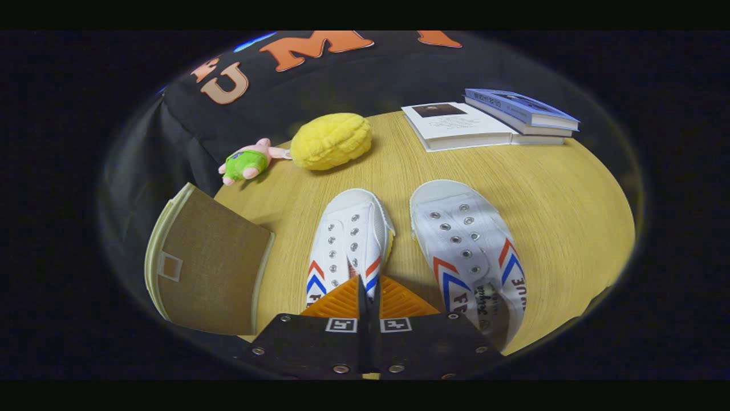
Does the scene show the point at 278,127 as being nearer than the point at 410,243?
No

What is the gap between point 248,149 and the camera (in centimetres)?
38.8

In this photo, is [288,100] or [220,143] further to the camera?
[220,143]

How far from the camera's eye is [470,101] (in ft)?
1.19

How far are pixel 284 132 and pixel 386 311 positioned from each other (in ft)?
2.73

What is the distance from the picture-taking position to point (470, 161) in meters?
0.25

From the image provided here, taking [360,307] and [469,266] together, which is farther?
[469,266]

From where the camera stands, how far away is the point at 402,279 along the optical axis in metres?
0.18

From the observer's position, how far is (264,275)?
0.23 meters

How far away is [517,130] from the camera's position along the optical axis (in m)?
0.23

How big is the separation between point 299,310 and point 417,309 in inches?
6.46

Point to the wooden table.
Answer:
(547, 188)

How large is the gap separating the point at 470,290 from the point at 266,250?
267 mm

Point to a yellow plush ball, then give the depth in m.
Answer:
(332, 140), 0.265 m

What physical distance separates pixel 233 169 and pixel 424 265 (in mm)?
490

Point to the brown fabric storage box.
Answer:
(208, 262)

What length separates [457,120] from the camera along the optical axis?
29.6 centimetres

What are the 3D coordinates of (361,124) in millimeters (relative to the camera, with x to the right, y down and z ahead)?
(-14, -169, 281)

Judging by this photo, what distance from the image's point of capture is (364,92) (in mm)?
521

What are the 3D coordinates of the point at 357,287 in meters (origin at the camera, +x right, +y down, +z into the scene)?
(-0.008, 0.058, 0.117)
